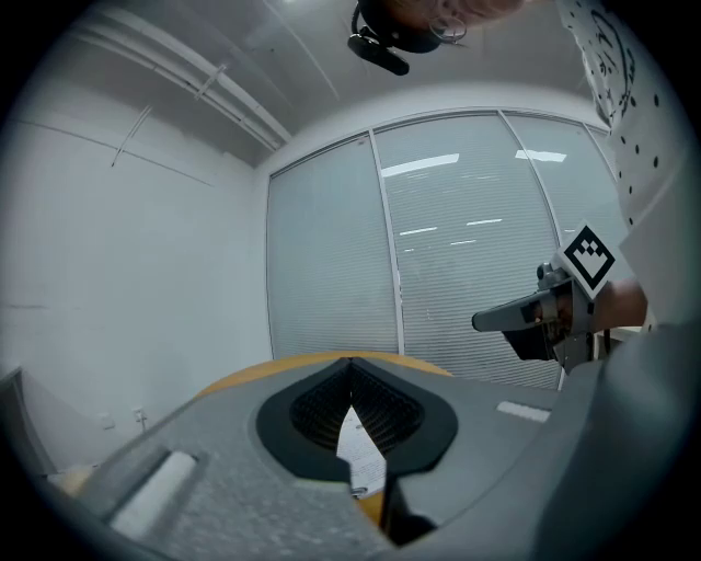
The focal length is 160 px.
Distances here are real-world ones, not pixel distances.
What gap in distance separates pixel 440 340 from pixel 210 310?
160.1 centimetres

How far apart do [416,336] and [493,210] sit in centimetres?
91.6

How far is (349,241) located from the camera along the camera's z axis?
112.7cm

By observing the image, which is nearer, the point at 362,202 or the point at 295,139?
the point at 362,202

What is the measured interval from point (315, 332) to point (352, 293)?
1.343ft

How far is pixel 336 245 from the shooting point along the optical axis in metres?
1.16

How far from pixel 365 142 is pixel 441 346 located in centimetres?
161.4

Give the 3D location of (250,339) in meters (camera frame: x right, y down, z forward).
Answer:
(-0.863, 0.532, 1.232)

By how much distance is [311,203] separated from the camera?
128.5cm

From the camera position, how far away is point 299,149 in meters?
1.41

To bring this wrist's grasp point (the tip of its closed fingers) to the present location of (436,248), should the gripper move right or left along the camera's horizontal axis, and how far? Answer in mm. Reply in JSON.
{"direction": "right", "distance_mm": 499}

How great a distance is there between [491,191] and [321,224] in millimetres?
1213

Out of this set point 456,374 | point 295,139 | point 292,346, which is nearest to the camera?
point 456,374

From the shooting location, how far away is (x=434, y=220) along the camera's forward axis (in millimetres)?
928

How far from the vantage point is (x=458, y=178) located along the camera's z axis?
2.887 feet

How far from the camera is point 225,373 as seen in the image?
97.6cm

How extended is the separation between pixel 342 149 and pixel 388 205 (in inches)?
29.31

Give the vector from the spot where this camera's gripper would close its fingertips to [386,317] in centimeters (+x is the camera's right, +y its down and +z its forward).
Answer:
(20.5, 19.6, 88.2)

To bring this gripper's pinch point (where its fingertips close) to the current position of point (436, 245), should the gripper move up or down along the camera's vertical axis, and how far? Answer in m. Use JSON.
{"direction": "up", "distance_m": 0.238}

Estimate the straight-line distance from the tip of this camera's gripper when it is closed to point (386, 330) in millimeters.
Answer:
939

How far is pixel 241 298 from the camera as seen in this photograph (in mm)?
1262

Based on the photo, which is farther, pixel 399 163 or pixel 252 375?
pixel 399 163

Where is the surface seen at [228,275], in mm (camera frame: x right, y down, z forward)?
(-1033, -11, 1201)

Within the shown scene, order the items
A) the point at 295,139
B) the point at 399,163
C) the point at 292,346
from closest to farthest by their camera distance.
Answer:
the point at 399,163 < the point at 292,346 < the point at 295,139

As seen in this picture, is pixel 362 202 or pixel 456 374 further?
pixel 362 202

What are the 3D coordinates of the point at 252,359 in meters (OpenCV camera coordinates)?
(-0.839, 0.706, 1.192)

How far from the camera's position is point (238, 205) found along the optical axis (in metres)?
1.39
